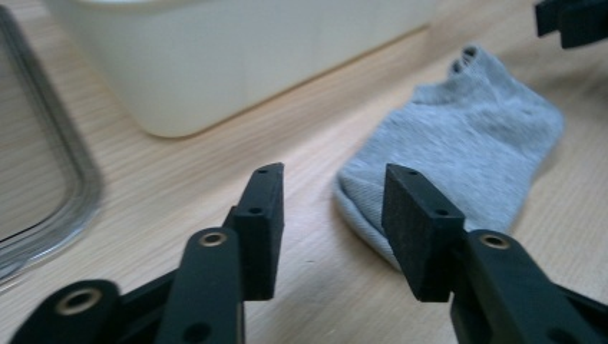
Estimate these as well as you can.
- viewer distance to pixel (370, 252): 13.5 cm.
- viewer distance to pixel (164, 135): 17.0 cm.
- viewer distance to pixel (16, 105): 18.8 cm.
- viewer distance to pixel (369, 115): 20.0 cm.
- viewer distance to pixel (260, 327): 11.4 cm.
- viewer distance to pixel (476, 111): 18.3 cm.
